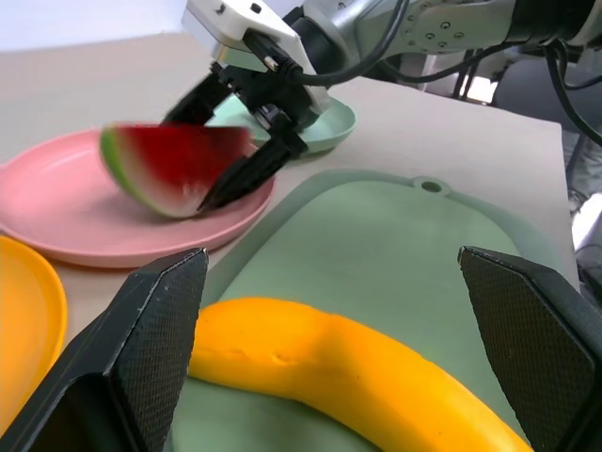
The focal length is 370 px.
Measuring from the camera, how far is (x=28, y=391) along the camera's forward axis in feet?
0.501

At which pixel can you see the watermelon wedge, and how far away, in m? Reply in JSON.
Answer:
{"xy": [173, 169], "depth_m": 0.248}

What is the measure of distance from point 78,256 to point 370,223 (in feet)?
0.648

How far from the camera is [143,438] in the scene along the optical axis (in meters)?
0.063

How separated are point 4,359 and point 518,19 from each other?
14.04 inches

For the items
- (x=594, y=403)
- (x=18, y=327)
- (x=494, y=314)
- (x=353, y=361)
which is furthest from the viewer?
(x=18, y=327)

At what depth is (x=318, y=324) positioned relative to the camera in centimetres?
16.1

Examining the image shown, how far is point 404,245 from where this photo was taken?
0.270 m

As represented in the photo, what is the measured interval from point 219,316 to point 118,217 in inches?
5.69

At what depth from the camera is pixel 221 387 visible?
0.162m

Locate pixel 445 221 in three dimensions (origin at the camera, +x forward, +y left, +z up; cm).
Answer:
(30.2, -11.8, 0.5)

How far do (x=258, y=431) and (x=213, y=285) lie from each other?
0.301 ft

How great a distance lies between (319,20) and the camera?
0.820ft

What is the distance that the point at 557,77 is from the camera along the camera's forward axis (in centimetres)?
28.9

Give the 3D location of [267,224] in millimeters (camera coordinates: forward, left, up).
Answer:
(273, 25, 3)

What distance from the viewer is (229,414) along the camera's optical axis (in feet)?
0.503

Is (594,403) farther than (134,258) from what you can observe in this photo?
No

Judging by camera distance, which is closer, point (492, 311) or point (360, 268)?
point (492, 311)
